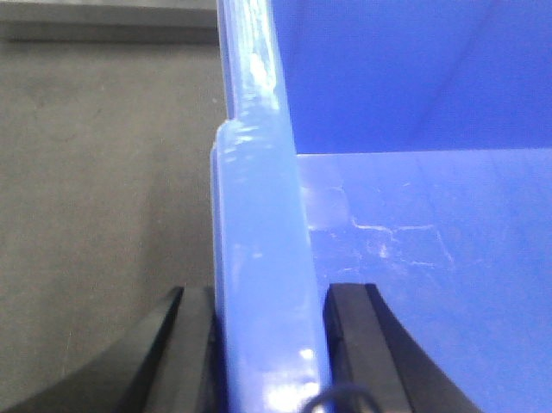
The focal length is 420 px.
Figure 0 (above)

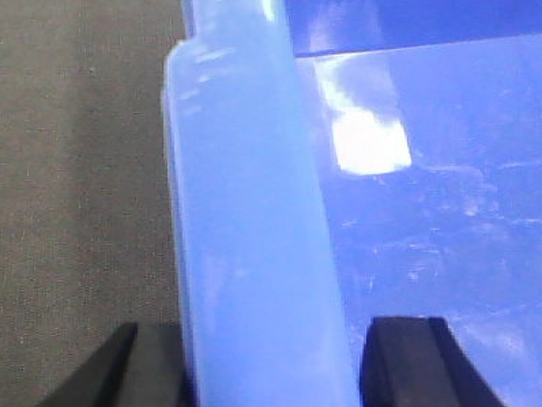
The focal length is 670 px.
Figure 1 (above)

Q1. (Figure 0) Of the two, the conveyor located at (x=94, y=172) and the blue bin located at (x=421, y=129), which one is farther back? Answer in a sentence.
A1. The conveyor is the more distant one.

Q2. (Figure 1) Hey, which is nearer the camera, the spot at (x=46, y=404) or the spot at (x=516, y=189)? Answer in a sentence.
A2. The nearer one is the spot at (x=46, y=404).

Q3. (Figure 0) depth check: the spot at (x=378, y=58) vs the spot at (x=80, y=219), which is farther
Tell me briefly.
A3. Probably the spot at (x=80, y=219).

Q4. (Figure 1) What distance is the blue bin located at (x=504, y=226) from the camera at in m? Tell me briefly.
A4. Roughly 0.287 m from the viewpoint.

